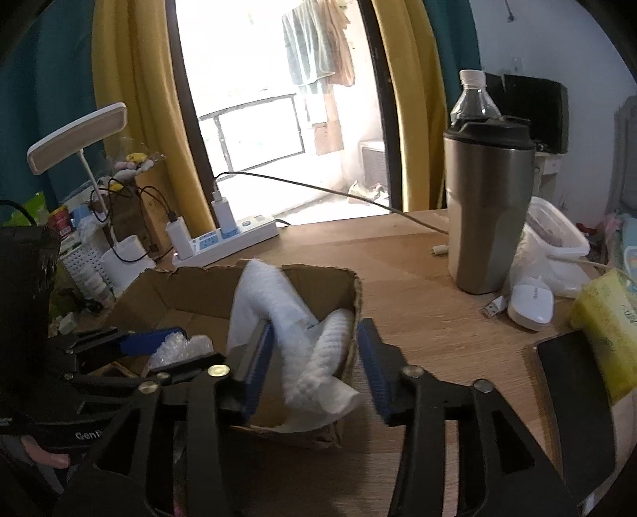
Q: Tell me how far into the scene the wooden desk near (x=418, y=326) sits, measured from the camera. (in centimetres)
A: approximately 20.6 cm
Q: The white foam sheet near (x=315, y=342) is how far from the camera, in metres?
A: approximately 0.118 m
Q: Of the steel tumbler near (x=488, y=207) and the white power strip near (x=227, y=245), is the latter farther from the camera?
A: yes
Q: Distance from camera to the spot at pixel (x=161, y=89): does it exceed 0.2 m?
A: yes
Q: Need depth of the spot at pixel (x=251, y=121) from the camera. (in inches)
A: approximately 66.2 in
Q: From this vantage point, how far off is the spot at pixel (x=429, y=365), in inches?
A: approximately 6.7 in
